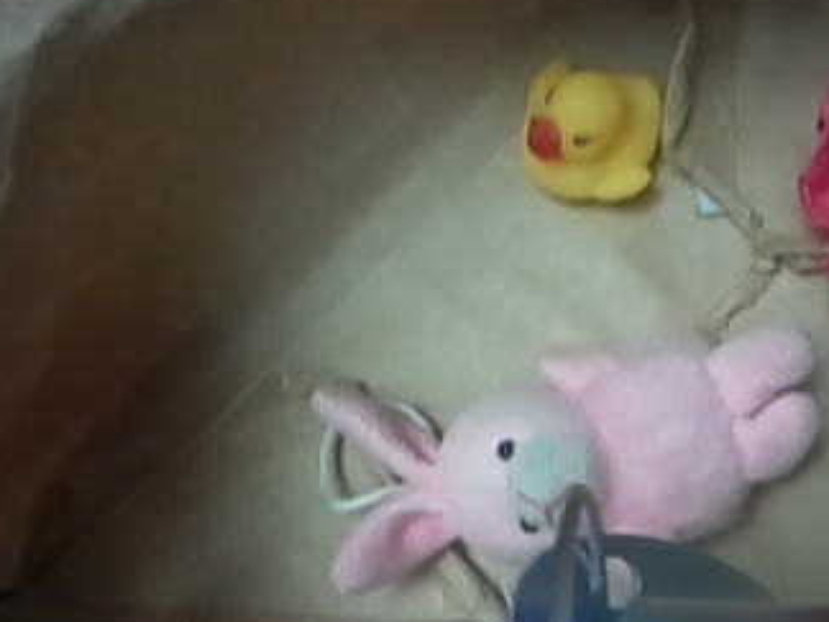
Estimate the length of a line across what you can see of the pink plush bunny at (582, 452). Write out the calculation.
Physical size ≈ 8.8 cm
Edge pixels: (399, 481), (816, 415)
Apparent size = √((816 - 399)² + (481 - 415)²) = 422 px
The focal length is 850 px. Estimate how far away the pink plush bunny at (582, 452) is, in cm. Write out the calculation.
Distance from the camera = focal length × physical size / apparent size = 850 × 8.8 / 422 = 17.7 cm
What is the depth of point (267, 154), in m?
0.192
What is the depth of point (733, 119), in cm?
19.8
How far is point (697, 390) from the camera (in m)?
0.171
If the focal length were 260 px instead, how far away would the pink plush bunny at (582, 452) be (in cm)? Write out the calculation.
Distance from the camera = focal length × physical size / apparent size = 260 × 8.8 / 422 = 5.4 cm
